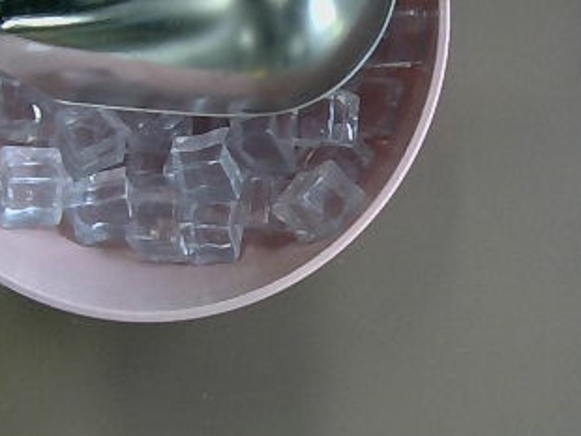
the spot at column 6, row 266 range from camera (centimetres) ... 30.7
nearer to lens (the spot at column 257, row 290 / the spot at column 162, row 367) ... spot at column 257, row 290
the spot at column 357, row 113 camera distance (centimetres) ... 32.3
the spot at column 460, row 262 observed depth (centimetres) ... 37.2
measured distance the spot at column 357, row 113 to the spot at column 460, row 262 (centimetres) ... 9.0
the spot at column 467, row 137 depth (from camera) (centimetres) ... 37.1
measured depth of the spot at column 501, row 315 (centimetres) ... 36.8
